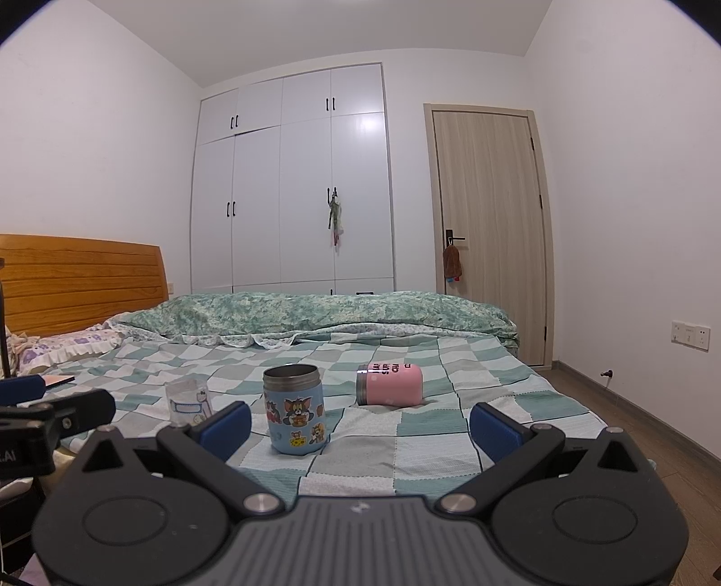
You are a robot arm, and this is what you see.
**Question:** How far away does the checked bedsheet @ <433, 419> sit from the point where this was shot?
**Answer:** Maybe 1.6 ft.

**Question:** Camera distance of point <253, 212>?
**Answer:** 8.1 ft.

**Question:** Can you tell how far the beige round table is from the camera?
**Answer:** No beige round table in view, so I can't say.

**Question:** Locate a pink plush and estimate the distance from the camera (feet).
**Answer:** This image doesn't seem to have a pink plush in it.

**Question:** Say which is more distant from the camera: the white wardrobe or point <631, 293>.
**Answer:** The white wardrobe is deeper.

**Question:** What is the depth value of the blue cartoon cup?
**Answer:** About 1.3 ft.

